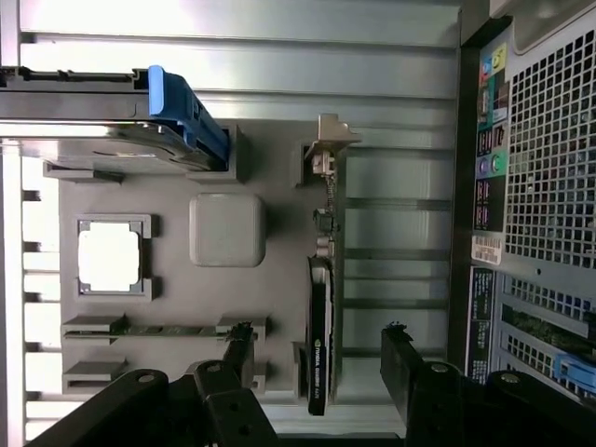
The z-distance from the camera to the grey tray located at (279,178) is 27.9 cm.
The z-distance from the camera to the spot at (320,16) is 27.7 cm.
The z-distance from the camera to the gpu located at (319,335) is 20.8 cm.
